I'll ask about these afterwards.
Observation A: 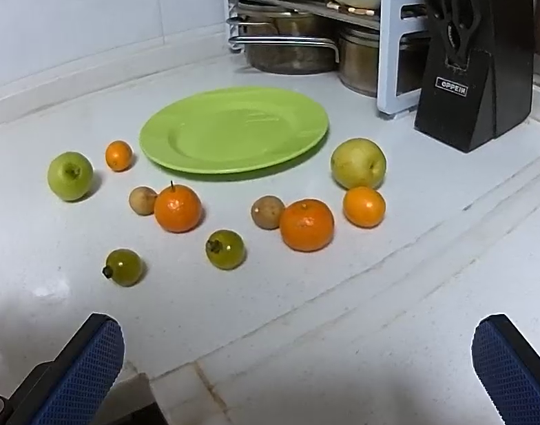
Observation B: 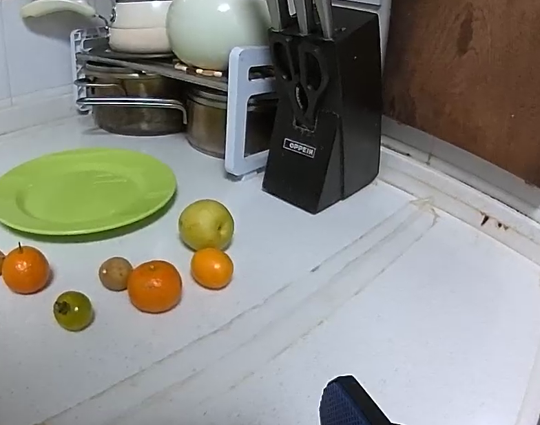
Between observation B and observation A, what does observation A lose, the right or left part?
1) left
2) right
2

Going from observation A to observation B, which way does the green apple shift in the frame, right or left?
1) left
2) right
1

